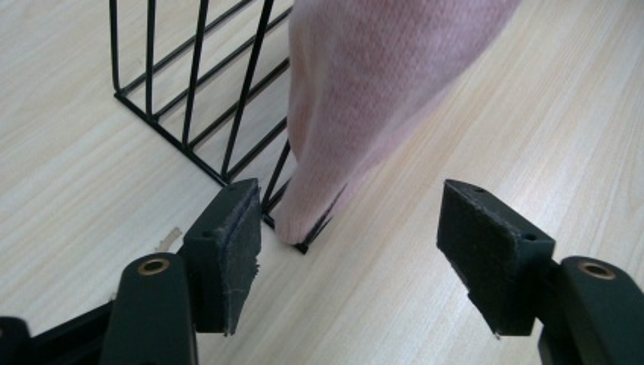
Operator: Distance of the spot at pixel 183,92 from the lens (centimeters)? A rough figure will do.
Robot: About 22 cm
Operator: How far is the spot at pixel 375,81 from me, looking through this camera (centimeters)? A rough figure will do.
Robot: About 7 cm
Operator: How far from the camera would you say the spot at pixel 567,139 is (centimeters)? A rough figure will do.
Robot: About 24 cm
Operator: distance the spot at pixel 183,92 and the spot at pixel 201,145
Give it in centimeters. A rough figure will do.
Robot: About 4 cm
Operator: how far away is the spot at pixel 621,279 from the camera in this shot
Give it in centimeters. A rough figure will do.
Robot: About 6 cm
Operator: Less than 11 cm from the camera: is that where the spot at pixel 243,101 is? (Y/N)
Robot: N
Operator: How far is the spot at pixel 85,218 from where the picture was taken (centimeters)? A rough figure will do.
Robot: About 19 cm
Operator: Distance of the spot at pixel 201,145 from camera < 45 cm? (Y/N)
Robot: Y
